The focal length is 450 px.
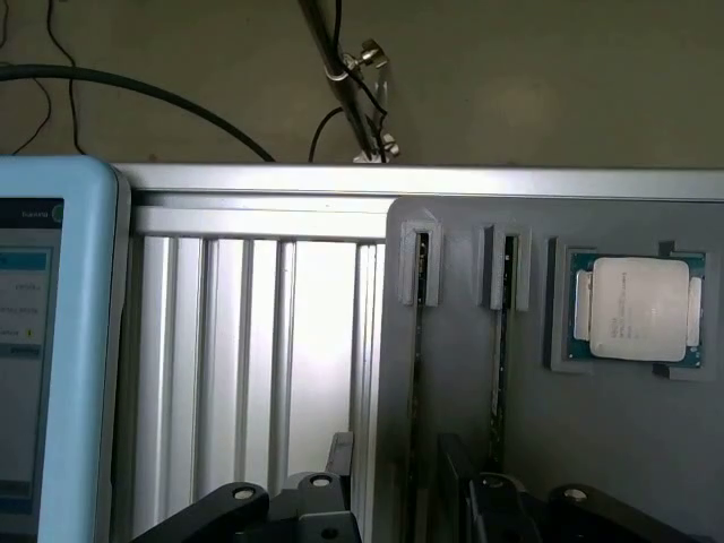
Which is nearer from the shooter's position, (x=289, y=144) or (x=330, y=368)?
(x=330, y=368)

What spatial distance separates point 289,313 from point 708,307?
0.18 m

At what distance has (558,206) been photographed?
200 millimetres

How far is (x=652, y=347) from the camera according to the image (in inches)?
7.11

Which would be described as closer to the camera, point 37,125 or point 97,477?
point 97,477

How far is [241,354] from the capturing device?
0.739 ft

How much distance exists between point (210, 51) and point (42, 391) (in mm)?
1153

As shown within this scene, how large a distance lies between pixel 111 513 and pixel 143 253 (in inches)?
5.35

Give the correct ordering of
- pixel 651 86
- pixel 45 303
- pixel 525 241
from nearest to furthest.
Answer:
pixel 525 241, pixel 45 303, pixel 651 86

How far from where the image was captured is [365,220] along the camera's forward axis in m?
0.22

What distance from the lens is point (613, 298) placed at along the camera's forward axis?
0.18 metres

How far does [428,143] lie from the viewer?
1.05 meters

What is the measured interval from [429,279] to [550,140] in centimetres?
98.3

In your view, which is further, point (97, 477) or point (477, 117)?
point (477, 117)

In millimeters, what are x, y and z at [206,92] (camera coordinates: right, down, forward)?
(-394, -471, 1127)

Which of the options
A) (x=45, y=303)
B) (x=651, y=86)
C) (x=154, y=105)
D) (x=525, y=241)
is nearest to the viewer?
(x=525, y=241)

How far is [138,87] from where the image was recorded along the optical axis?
329 millimetres

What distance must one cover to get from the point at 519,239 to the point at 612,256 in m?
0.04

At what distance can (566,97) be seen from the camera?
40.22 inches

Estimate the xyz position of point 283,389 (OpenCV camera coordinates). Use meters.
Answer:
(-0.039, 0.057, 0.225)

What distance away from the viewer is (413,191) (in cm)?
21.3

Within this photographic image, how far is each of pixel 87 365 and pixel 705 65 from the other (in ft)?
4.29

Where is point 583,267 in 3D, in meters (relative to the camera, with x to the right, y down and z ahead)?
(0.094, -0.004, 0.187)
